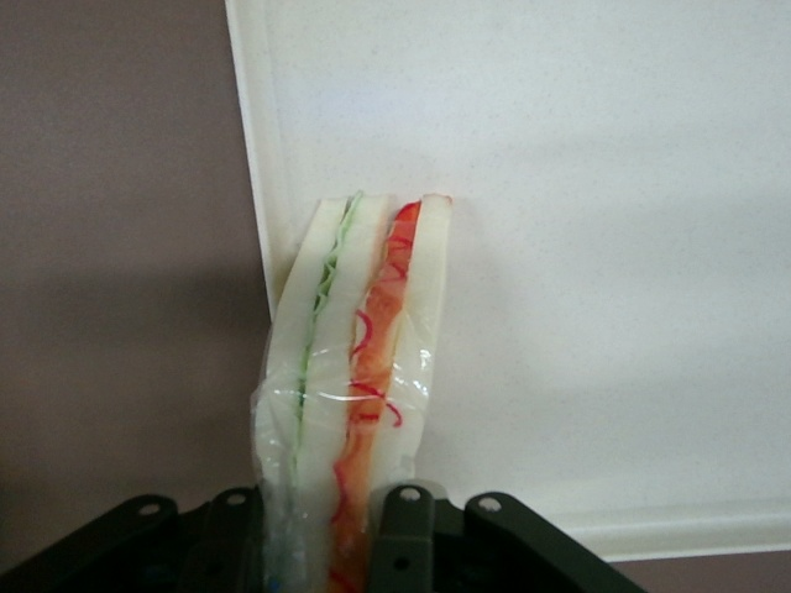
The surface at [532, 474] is 0.0 centimeters above the table.
